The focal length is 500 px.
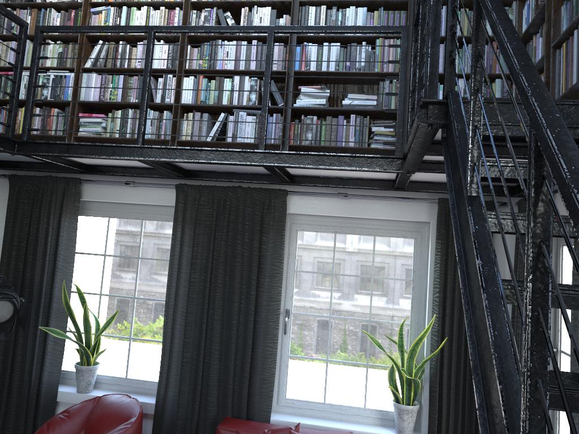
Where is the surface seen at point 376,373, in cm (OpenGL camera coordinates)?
(69, -139, -395)

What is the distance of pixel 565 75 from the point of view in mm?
2302

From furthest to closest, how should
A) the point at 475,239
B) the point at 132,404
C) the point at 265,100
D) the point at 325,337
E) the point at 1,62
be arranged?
1. the point at 1,62
2. the point at 325,337
3. the point at 132,404
4. the point at 265,100
5. the point at 475,239

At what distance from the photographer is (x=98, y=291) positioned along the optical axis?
4.39 meters

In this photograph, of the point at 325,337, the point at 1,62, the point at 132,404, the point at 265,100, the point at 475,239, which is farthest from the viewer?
the point at 1,62

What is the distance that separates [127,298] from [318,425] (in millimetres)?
1915

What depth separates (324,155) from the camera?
3.11 m

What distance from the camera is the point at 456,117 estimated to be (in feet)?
5.45

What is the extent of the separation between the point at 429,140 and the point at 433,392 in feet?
7.44

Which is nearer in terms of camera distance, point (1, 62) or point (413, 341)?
point (413, 341)

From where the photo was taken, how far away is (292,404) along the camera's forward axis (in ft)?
13.1

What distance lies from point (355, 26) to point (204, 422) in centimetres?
312

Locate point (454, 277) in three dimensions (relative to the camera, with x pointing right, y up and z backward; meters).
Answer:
(1.22, -0.59, -3.69)

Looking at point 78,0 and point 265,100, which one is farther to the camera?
point 78,0

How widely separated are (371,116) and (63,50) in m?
2.66

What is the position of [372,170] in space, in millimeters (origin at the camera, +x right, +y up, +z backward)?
(509, 159, -3058)

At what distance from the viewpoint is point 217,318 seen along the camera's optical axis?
3921mm

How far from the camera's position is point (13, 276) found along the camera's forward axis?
14.0 ft

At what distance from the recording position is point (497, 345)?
96 cm

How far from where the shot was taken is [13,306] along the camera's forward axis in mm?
3570

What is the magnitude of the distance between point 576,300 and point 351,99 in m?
2.88

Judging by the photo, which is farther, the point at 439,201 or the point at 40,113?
the point at 40,113

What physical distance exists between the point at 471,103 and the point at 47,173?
4059 millimetres
